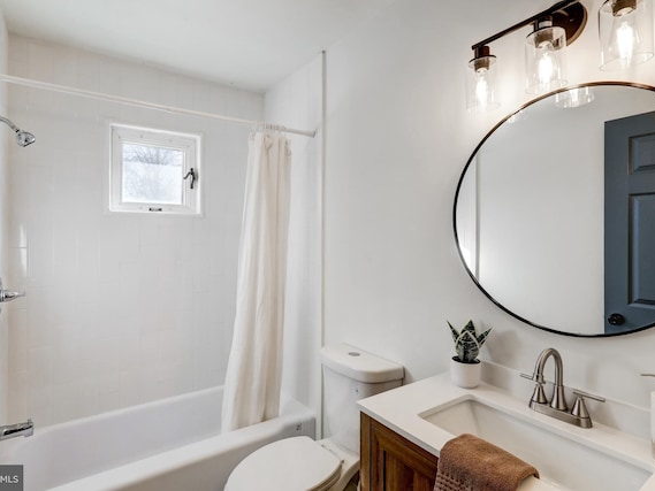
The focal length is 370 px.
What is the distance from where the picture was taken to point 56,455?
1921mm

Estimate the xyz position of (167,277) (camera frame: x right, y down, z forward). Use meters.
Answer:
(-1.05, 0.21, 2.36)

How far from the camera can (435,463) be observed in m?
0.94

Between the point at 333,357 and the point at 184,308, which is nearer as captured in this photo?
the point at 333,357

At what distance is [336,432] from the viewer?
68.0 inches

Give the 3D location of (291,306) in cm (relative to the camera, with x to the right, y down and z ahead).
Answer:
(-24, 40, 240)

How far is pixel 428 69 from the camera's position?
5.02 feet

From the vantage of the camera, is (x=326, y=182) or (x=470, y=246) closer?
(x=470, y=246)

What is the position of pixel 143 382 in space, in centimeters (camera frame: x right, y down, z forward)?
(-117, 87, 229)

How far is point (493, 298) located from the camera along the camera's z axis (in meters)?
1.29

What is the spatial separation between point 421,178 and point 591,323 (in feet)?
2.56

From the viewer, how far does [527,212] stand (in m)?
1.22

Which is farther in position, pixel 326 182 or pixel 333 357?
pixel 326 182

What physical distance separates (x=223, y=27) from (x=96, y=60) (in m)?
0.87

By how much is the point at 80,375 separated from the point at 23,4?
192cm

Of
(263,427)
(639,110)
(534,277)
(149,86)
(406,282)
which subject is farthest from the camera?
(149,86)

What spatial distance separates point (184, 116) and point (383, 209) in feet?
5.00

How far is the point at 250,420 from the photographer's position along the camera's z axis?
1.97 metres

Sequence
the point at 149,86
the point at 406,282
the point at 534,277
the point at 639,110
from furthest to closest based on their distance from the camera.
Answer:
the point at 149,86
the point at 406,282
the point at 534,277
the point at 639,110

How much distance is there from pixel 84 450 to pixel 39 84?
6.25 ft

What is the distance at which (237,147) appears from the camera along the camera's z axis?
260cm

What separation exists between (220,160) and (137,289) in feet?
3.33

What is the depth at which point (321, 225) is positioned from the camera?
2116 mm
